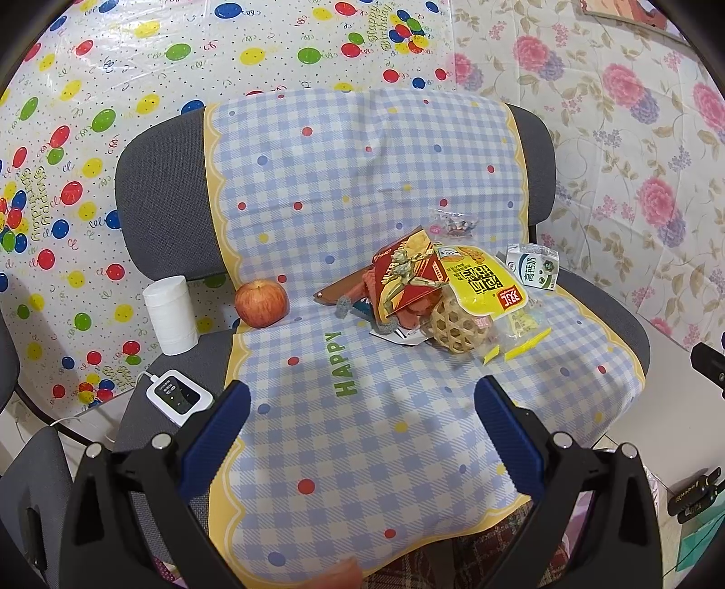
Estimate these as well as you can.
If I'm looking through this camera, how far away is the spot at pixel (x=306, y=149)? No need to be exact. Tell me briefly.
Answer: The distance from the camera to the spot at pixel (x=306, y=149) is 35 cm.
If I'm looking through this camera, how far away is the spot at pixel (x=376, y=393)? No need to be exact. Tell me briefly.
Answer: The distance from the camera to the spot at pixel (x=376, y=393) is 29 cm.
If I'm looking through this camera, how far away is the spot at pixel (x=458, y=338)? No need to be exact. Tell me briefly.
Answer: The distance from the camera to the spot at pixel (x=458, y=338) is 29 cm.
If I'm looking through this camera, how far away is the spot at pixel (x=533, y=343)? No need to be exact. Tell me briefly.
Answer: The distance from the camera to the spot at pixel (x=533, y=343) is 26 cm.
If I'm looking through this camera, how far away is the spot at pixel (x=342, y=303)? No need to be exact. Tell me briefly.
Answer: The distance from the camera to the spot at pixel (x=342, y=303) is 38 cm.
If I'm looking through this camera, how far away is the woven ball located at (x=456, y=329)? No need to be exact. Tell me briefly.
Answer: The distance from the camera to the woven ball located at (x=456, y=329) is 29 cm.
